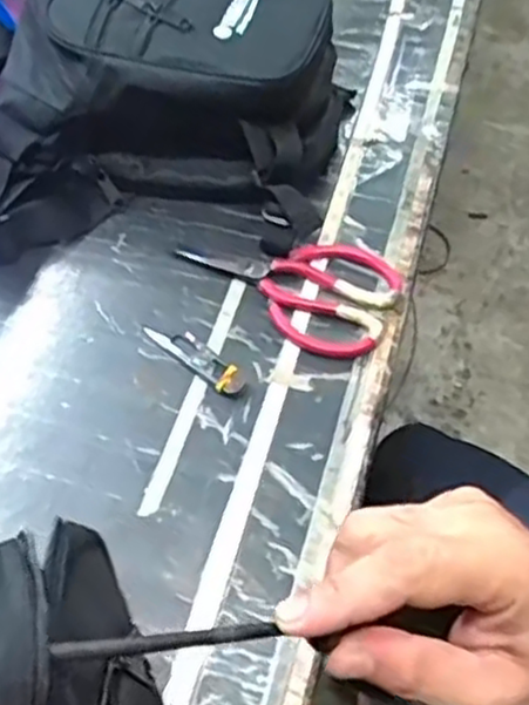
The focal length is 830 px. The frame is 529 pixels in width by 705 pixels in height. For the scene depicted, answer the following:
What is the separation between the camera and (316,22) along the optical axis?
25.76 inches

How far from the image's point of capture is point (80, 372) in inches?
24.66

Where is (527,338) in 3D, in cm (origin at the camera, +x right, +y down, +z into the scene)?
(48.3, -2.8, 157.6)

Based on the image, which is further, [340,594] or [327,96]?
[327,96]

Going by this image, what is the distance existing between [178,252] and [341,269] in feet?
0.447

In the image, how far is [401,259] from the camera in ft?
2.229

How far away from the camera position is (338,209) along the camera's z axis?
0.713 m

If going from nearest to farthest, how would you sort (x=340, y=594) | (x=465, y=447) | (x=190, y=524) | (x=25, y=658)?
(x=25, y=658)
(x=340, y=594)
(x=190, y=524)
(x=465, y=447)

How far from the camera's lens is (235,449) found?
0.585 metres

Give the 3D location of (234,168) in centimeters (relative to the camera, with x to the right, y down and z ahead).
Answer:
(-2.6, -15.6, 69.4)

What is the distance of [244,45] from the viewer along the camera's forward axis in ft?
2.123

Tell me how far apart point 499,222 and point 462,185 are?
10.5cm

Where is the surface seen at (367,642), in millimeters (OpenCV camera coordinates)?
(38, 109, 324)

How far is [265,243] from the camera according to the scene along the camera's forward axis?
68.2 centimetres

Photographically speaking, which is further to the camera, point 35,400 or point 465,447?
point 465,447

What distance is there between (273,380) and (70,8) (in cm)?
34.1

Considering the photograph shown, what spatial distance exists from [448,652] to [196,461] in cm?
28.0

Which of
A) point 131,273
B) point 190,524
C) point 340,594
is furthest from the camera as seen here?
point 131,273

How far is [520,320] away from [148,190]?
3.508 feet

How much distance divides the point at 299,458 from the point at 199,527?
83 millimetres

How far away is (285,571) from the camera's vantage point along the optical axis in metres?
0.532

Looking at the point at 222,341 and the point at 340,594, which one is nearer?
the point at 340,594

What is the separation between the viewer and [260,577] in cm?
53.0
